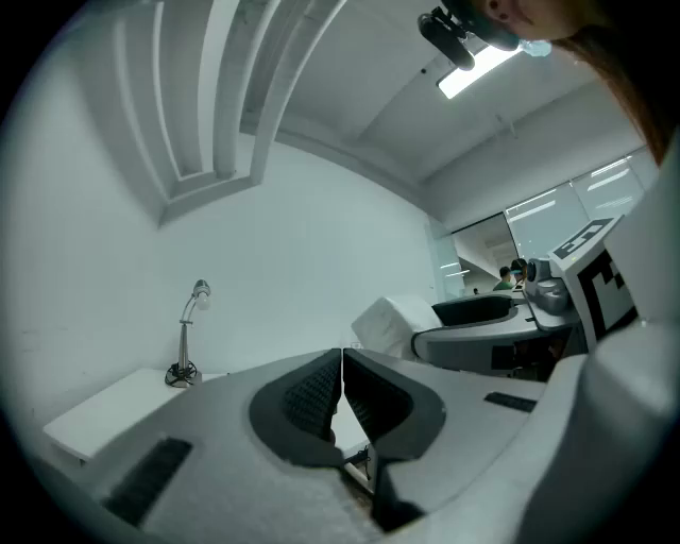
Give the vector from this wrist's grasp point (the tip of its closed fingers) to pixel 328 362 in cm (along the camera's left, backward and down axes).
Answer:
(1.5, 2.1, 0.2)

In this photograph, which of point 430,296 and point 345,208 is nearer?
point 345,208

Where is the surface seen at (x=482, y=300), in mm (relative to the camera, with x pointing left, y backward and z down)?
(-157, -141, 32)

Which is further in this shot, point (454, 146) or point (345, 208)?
point (454, 146)

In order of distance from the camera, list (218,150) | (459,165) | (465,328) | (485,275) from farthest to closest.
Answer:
(485,275) → (459,165) → (218,150) → (465,328)

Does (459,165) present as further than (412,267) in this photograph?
Yes

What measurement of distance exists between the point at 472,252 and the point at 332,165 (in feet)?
13.50

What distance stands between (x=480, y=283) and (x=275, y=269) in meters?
6.44

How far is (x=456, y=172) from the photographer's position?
222.9 cm

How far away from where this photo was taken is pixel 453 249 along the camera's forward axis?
7.091ft

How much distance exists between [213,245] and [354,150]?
2.04m

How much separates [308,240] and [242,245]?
402mm

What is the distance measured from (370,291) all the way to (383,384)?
1138mm

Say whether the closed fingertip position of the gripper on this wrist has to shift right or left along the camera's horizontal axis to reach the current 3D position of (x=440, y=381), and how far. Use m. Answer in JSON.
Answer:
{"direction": "right", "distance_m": 0.035}

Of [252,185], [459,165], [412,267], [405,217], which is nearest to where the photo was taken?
[252,185]

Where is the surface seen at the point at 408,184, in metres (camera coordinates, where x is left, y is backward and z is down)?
(-1.132, -2.364, -1.447)

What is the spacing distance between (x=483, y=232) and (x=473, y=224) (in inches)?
99.13

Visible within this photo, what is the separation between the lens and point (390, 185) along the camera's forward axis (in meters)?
2.04

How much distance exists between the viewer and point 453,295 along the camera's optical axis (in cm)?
185.9

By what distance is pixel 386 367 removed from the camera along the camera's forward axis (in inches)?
2.85

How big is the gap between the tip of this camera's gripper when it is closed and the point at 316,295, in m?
0.86

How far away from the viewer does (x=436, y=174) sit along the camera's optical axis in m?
2.52

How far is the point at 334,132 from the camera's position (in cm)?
174.3

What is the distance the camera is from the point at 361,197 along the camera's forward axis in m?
1.42

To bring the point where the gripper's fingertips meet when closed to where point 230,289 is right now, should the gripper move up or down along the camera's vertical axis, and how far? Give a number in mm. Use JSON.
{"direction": "down", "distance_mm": 41}

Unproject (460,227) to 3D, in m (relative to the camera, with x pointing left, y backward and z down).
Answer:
(-1.962, -2.218, -0.707)

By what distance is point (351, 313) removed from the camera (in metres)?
1.05
